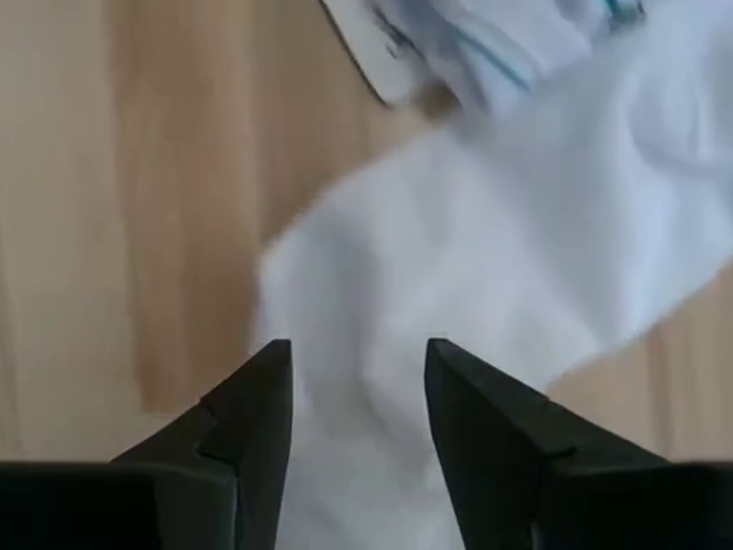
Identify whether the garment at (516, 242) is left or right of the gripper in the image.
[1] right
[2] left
[1]
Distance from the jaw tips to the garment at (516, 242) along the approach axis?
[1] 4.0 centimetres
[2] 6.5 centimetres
[1]
